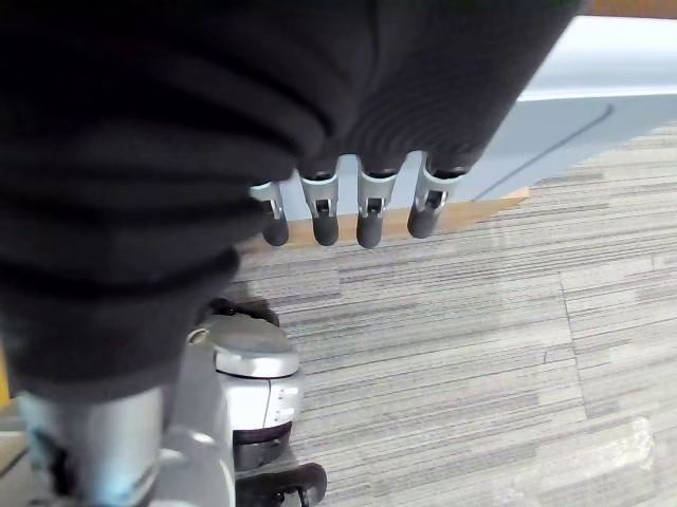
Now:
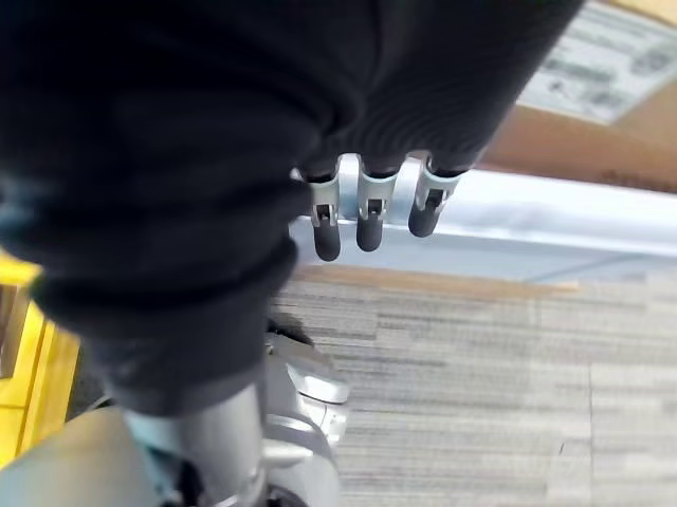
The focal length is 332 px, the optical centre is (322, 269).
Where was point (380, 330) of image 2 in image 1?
[344, 285]
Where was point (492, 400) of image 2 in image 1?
[469, 328]
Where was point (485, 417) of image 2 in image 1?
[464, 346]
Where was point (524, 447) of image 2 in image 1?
[507, 365]
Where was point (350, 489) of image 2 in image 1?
[346, 444]
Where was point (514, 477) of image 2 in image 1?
[503, 396]
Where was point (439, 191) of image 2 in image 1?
on the gripper
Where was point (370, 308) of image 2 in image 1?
[330, 266]
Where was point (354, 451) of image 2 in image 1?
[343, 408]
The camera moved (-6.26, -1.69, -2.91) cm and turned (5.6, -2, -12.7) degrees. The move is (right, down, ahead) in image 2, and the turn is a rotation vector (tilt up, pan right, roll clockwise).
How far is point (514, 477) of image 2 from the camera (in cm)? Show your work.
Same point in image 1: (503, 396)
Lens distortion: small
Without the rotation = (503, 396) rotated by (-5.6, 2, 12.7) degrees = (489, 479)
Disparity in x = 489 - 514 = -25 px
Pixels from centre = 489 - 322 = 167 px
Depth = (focal length * move right - pixels from centre * move ahead) / disparity = (332 * (-6.26) - 167 * (-2.91)) / (-25) = (-2078.32 - (-485.97)) / (-25) = -1592.35 / (-25) = 63.7 cm
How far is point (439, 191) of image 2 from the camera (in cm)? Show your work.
Same point in image 1: it moves with the camera, so can't triangulate
Estimated depth ~ 14.2 cm
